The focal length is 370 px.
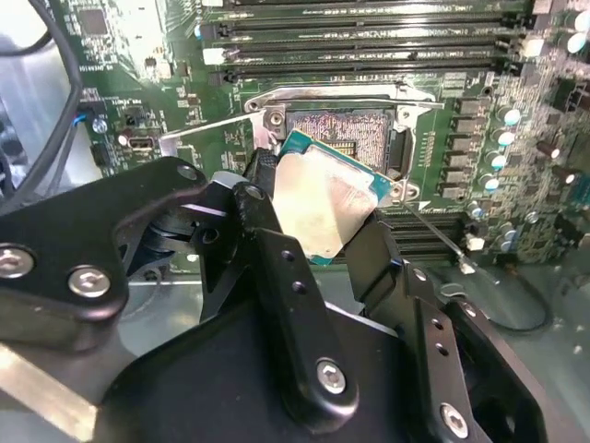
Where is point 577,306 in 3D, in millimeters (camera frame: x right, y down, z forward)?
(165, 50, 210)

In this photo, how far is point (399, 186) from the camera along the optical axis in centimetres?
21.8

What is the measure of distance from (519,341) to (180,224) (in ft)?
0.69

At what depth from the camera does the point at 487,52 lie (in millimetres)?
181

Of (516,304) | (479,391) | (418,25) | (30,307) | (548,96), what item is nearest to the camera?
(30,307)

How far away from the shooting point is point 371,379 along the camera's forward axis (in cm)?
7.4

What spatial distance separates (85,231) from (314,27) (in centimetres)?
15.1

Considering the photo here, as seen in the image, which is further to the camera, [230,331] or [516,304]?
[516,304]

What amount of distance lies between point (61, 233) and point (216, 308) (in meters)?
0.04

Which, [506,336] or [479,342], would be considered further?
[506,336]

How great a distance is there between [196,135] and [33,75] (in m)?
0.10

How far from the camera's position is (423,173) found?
22.0cm

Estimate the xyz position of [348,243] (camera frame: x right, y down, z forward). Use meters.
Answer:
(0.024, 0.010, 0.155)

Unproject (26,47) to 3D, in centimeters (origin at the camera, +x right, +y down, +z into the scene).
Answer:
(-13.9, -9.0, 18.9)

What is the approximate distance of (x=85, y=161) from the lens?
0.762ft

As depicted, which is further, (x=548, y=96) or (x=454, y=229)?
(x=454, y=229)

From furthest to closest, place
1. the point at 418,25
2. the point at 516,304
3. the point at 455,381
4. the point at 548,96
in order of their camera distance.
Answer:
the point at 516,304
the point at 548,96
the point at 418,25
the point at 455,381

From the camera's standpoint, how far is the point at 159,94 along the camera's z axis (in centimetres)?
19.5

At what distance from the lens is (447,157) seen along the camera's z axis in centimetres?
21.3

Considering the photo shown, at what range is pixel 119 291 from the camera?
0.202 ft

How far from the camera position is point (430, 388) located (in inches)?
2.78

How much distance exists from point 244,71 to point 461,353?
0.521 ft

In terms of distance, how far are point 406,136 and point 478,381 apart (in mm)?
142
